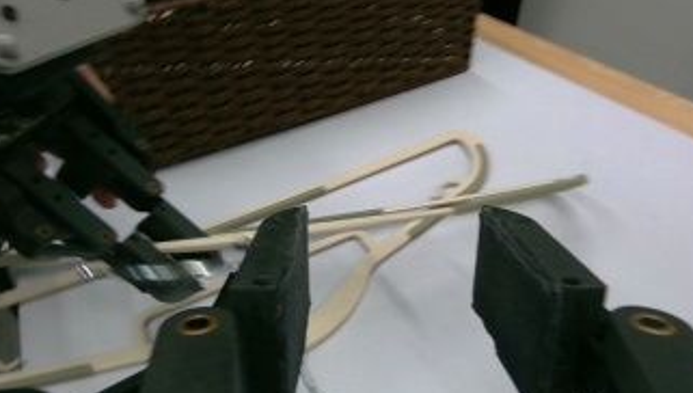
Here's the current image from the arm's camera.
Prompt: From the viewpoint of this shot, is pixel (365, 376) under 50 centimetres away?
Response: Yes

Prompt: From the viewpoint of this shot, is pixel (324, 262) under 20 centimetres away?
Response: No

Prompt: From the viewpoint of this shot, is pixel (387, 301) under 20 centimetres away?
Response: No

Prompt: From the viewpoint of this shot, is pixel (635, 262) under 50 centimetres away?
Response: Yes

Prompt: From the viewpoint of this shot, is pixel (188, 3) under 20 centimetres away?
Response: No

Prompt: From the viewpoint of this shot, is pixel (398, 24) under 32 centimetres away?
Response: No

